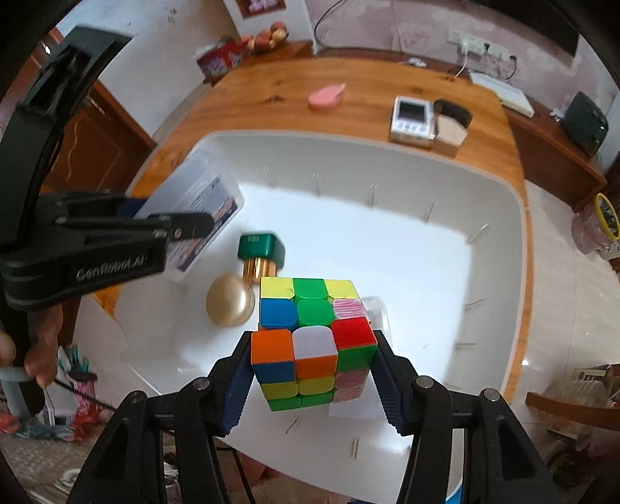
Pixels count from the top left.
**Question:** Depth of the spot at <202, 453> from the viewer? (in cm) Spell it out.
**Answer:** four centimetres

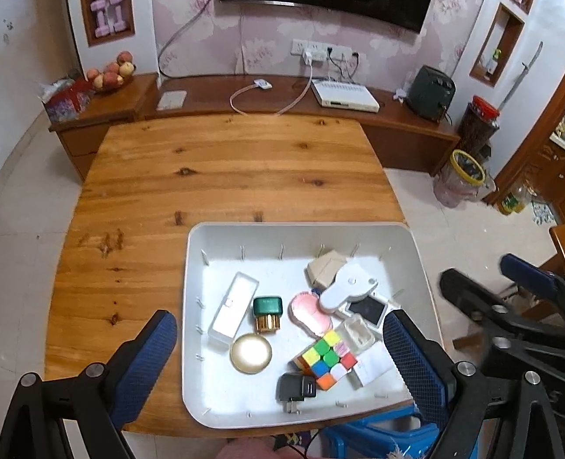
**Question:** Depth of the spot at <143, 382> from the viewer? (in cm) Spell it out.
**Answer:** eight centimetres

